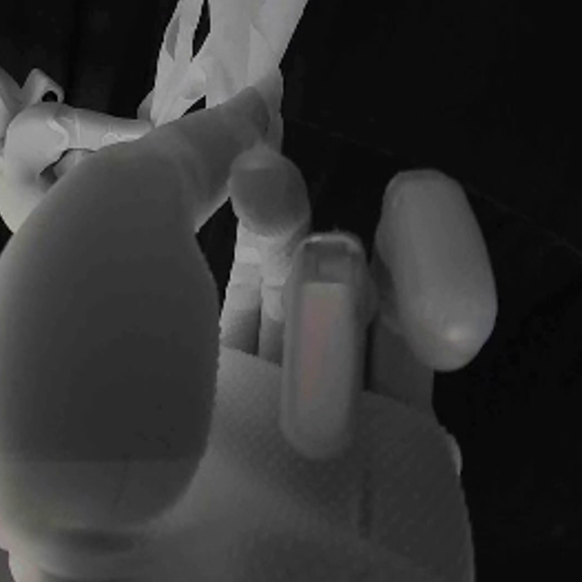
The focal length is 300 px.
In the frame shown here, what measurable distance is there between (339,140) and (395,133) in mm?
94

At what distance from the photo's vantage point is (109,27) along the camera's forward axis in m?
0.79

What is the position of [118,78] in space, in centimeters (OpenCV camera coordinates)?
(-65.1, -65.9, 89.9)

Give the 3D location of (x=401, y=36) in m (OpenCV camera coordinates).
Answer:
(0.188, -0.287, 0.380)

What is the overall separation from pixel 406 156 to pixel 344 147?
0.341 ft

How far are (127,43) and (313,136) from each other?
2.996ft

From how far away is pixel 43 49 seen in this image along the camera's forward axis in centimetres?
66.9

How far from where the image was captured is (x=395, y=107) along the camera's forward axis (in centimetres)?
40.3

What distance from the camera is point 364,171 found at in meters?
0.44

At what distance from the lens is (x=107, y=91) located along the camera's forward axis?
901 millimetres

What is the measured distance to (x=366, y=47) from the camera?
0.42m

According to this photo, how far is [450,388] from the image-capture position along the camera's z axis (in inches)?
13.37

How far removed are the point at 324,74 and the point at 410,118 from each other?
0.17 meters

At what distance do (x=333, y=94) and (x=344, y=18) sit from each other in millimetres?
115

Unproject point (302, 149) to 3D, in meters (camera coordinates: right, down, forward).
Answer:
(0.025, -0.196, 0.509)

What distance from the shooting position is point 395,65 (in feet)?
1.29

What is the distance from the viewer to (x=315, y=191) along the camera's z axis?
19.43 inches
